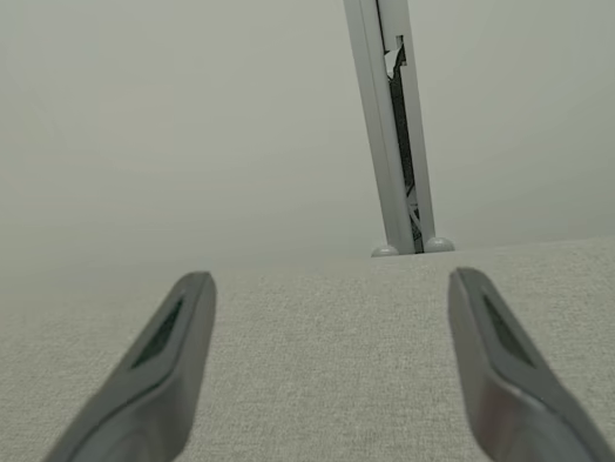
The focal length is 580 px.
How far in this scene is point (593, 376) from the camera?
0.928 ft

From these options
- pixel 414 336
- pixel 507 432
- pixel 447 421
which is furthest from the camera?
pixel 414 336

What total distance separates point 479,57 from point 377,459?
522 mm

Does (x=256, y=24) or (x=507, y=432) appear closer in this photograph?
(x=507, y=432)

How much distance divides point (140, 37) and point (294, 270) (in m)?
0.40

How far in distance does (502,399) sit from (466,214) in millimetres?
685

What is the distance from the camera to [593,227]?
2.320 feet

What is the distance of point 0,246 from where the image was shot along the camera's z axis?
0.88 m

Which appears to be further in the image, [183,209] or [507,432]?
[183,209]

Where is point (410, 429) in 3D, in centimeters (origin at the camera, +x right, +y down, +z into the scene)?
(4.9, 9.5, 27.4)

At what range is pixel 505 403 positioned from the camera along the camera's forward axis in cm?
8.0

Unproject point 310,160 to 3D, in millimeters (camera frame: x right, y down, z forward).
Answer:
(3, -90, 737)

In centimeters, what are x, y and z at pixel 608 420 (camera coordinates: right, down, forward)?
(13.6, 8.5, 25.5)

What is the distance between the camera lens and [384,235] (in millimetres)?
763

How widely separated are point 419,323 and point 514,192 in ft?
1.37

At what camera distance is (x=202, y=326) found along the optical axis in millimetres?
97

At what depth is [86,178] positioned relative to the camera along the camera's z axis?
80.6cm

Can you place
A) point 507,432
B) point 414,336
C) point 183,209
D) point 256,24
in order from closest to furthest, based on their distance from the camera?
point 507,432, point 414,336, point 256,24, point 183,209

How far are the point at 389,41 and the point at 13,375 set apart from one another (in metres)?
0.51

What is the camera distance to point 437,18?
0.65 metres

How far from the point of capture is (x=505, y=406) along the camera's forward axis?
80mm

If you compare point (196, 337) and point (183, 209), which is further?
point (183, 209)

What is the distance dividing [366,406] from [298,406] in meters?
0.04
